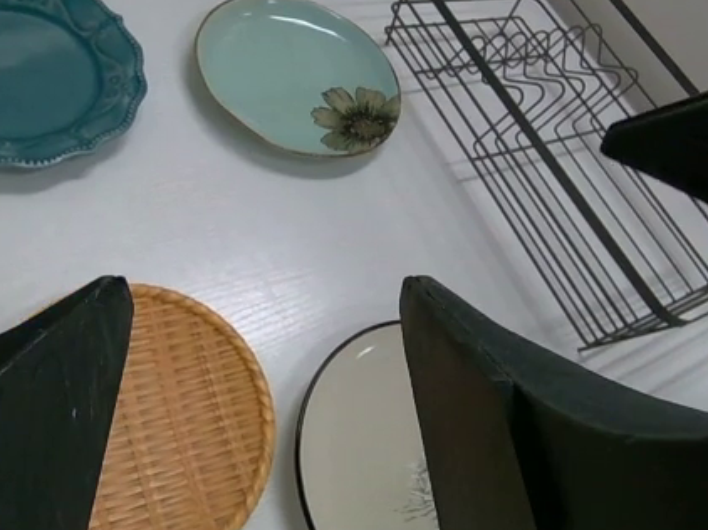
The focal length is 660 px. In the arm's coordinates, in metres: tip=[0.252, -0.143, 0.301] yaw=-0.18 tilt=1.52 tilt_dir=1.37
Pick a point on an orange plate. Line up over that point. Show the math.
Orange plate: at (175, 426)
Where the gripper would land: (118, 520)
Offset right in the image ≈ 0.027 m
Offset up in the image ≈ 0.057 m
Image right, in the arm's axes = (cos(yaw), sin(yaw)) = (cos(-0.18), sin(-0.18)) = (0.984, -0.179)
Image up, in the arm's axes = (-sin(yaw), cos(yaw)) = (0.179, 0.984)
Move = offset right × image right + offset up × image up = 0.027 × (0.984, -0.179) + 0.057 × (0.179, 0.984) = (0.037, 0.051) m
Goal = tip + move = (0.252, -0.143) + (0.037, 0.051) = (0.289, -0.092) m
Distance to move = √(0.037² + 0.051²) = 0.063 m
Lined up before moving (within 0.02 m)? 0.063 ≥ 0.02, so no
